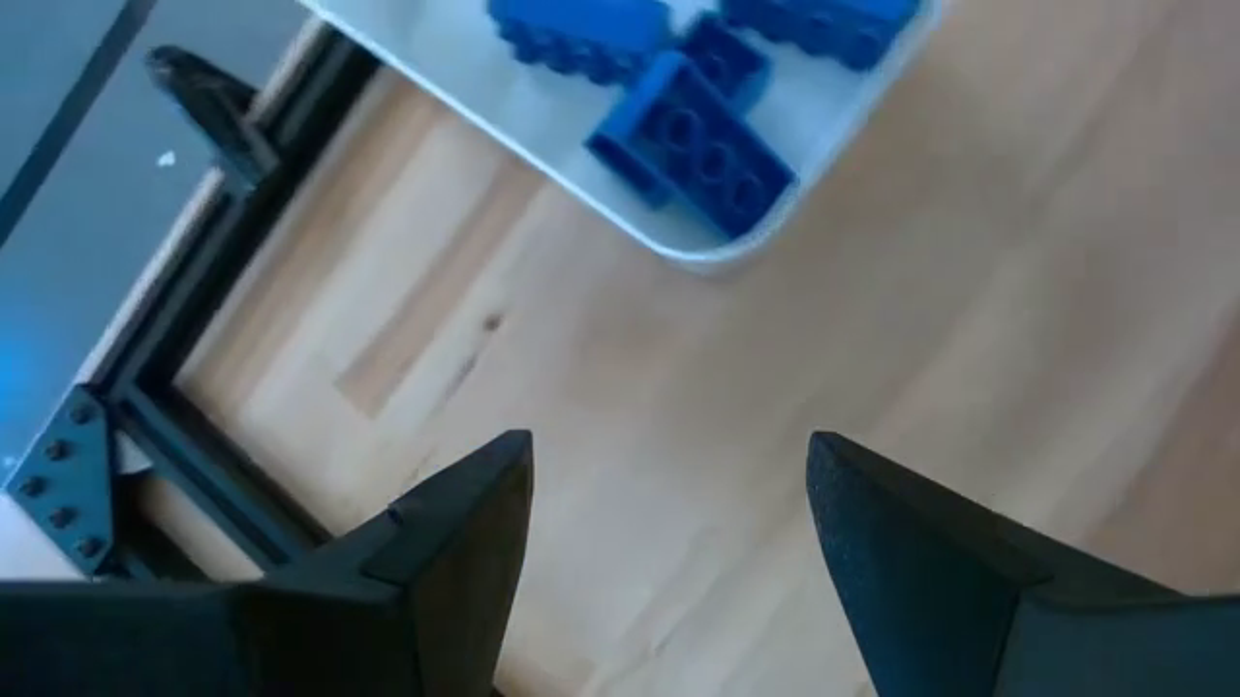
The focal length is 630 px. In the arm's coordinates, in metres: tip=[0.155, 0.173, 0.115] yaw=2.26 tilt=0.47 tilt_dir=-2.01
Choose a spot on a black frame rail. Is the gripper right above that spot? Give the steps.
Black frame rail: pixel (70, 486)
Where the gripper would land: (728, 430)
Gap right in the picture ≈ -0.285 m
Gap up in the picture ≈ -0.025 m
Picture right, in the arm's axes = (cos(yaw), sin(yaw)) = (cos(2.26), sin(2.26)) = (-0.636, 0.772)
Picture up, in the arm's axes = (-sin(yaw), cos(yaw)) = (-0.772, -0.636)
Move = gap right × picture right + gap up × picture up = -0.285 × (-0.636, 0.772) + (-0.025) × (-0.772, -0.636) = (0.201, -0.204) m
Target = tip + move = (0.155, 0.173) + (0.201, -0.204) = (0.356, -0.031) m
Distance to move = √(0.201² + (-0.204)²) = 0.286 m
Lined up (within 0.02 m)? 0.286 ≥ 0.02, so no
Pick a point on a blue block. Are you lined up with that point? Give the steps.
Blue block: pixel (673, 142)
Where the gripper would land: (728, 430)
Gap right in the picture ≈ -0.013 m
Gap up in the picture ≈ 0.095 m
Picture right, in the arm's axes = (cos(yaw), sin(yaw)) = (cos(2.26), sin(2.26)) = (-0.636, 0.772)
Picture up, in the arm's axes = (-sin(yaw), cos(yaw)) = (-0.772, -0.636)
Move = gap right × picture right + gap up × picture up = -0.013 × (-0.636, 0.772) + 0.095 × (-0.772, -0.636) = (-0.065, -0.070) m
Target = tip + move = (0.155, 0.173) + (-0.065, -0.070) = (0.090, 0.103) m
Distance to move = √((-0.065)² + (-0.070)²) = 0.096 m
Lined up (within 0.02 m)? 0.096 ≥ 0.02, so no
